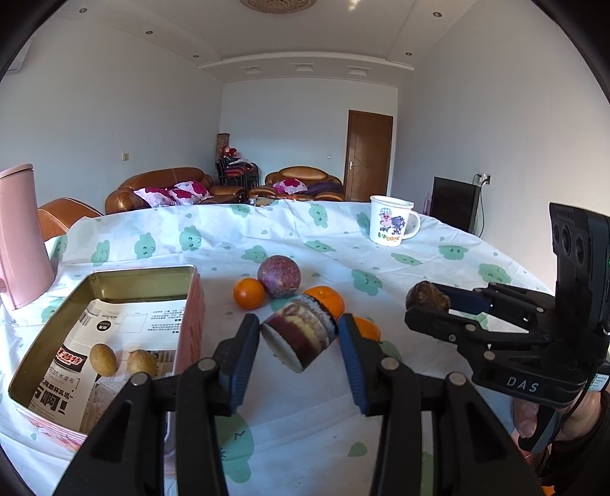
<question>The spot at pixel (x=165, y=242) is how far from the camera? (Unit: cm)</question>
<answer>I'd say 38.7cm.</answer>
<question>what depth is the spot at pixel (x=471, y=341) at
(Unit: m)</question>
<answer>The camera is 0.102m from the spot at pixel (x=471, y=341).</answer>
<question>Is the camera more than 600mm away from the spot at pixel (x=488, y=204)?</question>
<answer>yes</answer>
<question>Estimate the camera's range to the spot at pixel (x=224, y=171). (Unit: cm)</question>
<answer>Estimated at 395.8cm.</answer>
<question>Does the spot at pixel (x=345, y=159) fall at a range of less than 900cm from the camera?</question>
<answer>yes</answer>
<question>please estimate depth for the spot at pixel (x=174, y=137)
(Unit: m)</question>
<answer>About 2.870m.</answer>
